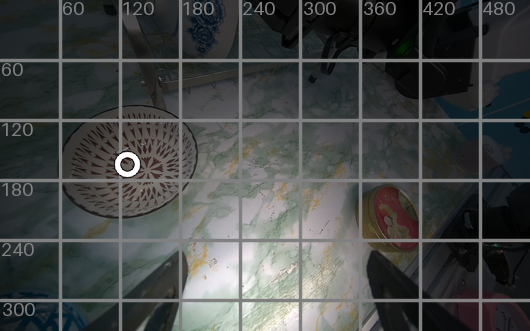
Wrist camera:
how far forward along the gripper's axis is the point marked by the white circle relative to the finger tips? About 12.9 cm
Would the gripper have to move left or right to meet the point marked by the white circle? Left
